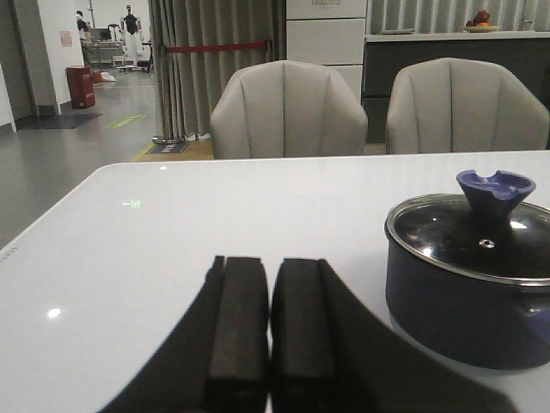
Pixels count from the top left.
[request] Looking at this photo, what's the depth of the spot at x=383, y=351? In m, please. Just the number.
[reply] 0.078
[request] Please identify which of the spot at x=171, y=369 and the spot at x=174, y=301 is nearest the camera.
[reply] spot at x=171, y=369
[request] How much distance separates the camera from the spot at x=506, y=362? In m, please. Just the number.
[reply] 0.331
